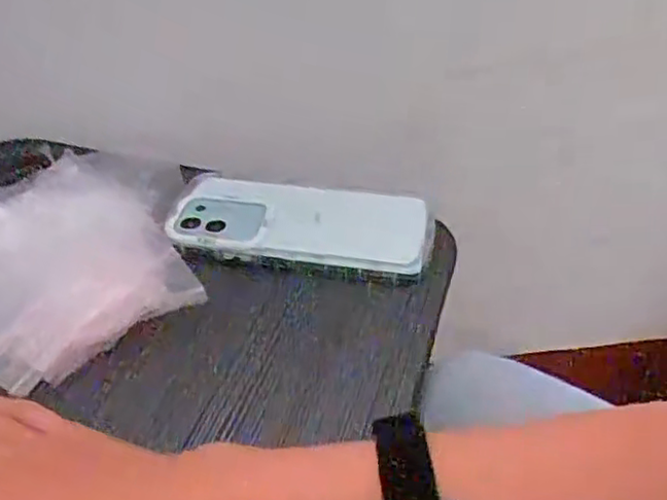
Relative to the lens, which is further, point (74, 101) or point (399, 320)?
point (74, 101)

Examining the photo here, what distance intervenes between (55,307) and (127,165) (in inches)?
5.43

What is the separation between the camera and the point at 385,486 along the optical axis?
0.892ft

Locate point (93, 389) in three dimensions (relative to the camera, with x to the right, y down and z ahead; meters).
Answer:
(-0.124, 0.072, 0.351)

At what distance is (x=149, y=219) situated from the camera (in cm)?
43.9

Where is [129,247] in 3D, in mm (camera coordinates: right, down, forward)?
(-126, -2, 418)

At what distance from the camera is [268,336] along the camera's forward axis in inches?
14.85

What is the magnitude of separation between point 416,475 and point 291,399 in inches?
3.74

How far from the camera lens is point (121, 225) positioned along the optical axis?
0.429 m

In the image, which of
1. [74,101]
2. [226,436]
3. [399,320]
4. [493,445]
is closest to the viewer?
[493,445]

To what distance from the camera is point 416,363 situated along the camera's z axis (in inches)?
14.49

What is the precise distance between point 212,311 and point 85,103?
0.228 metres

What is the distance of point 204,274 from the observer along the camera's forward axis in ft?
1.328

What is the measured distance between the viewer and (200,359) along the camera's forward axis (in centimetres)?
36.7

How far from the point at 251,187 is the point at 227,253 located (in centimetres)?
6.6

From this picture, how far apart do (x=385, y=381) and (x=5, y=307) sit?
0.702 feet

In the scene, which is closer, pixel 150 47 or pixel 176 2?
pixel 176 2

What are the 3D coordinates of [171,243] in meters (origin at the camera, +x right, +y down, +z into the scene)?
(-0.100, -0.004, 0.420)

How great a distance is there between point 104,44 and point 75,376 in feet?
0.758

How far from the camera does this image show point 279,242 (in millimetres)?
427

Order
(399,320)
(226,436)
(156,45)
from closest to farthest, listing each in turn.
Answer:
(226,436), (399,320), (156,45)

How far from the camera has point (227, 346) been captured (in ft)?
1.223

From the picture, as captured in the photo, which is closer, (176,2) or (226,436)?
(226,436)
